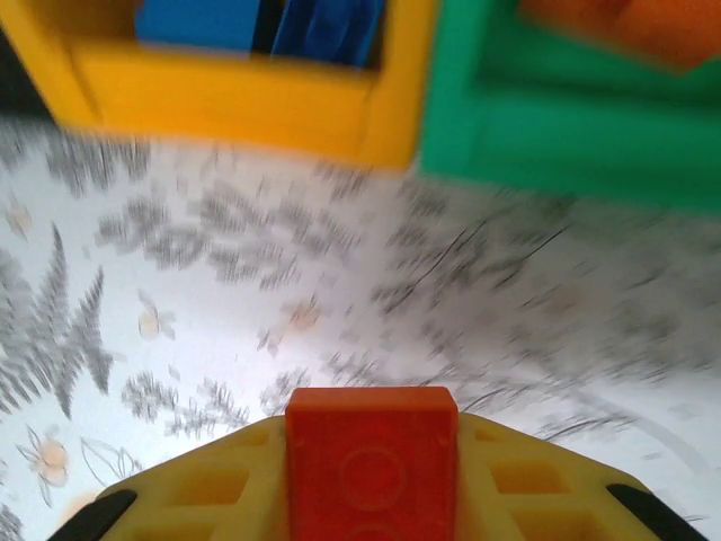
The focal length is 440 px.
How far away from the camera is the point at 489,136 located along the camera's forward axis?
125 millimetres

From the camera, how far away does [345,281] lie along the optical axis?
0.170 metres

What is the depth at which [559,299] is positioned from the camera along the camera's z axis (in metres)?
0.162

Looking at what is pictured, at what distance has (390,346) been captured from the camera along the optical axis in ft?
0.549

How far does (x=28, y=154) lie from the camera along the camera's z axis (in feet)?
0.606

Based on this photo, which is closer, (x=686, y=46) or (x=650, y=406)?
(x=686, y=46)

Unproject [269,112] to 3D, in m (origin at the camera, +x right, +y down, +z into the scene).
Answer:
(-0.029, -0.048, 0.134)

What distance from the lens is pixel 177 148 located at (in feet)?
0.584

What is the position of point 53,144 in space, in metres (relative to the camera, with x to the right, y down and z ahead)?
(-0.131, -0.053, 0.184)

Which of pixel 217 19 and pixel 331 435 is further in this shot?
pixel 217 19

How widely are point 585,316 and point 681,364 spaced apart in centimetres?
3.7

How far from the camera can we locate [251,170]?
0.175m

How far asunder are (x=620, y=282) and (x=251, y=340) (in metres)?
0.140

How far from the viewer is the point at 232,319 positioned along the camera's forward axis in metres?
0.174

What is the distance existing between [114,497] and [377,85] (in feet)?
0.355

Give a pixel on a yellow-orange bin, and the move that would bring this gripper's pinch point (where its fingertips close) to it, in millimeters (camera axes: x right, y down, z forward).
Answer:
(225, 99), offset (-43, -88, 40)

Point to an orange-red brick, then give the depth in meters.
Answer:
(372, 437), 0.078 meters

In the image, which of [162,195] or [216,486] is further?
[162,195]
